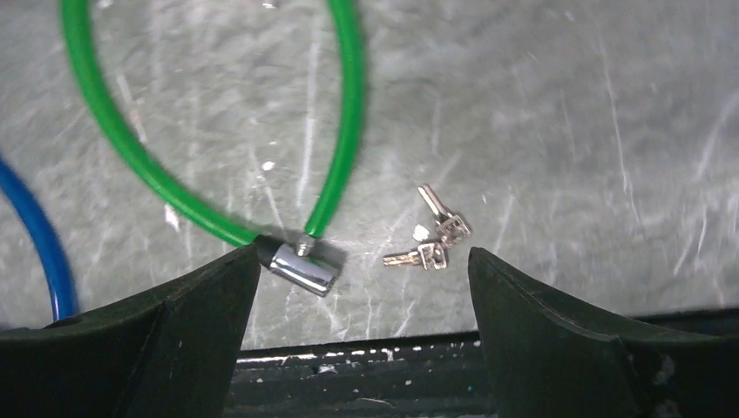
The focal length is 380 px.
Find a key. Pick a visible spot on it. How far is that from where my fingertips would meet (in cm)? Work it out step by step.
Where the fingertips would meet: at (361, 254), depth: about 14.9 cm
Key: at (427, 256), depth: about 24.0 cm
Forward = object depth - fingertip depth = 24.0 - 14.9 = 9.1 cm
Right of the fingertips: about 3.8 cm
Down from the fingertips: about 1.3 cm
Total distance = sqrt(forward^2 + right^2 + down^2) = sqrt(9.1^2 + 3.8^2 + 1.3^2) = 9.9 cm
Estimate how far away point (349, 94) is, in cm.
21.2
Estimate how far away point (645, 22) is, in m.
0.184
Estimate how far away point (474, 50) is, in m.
0.203
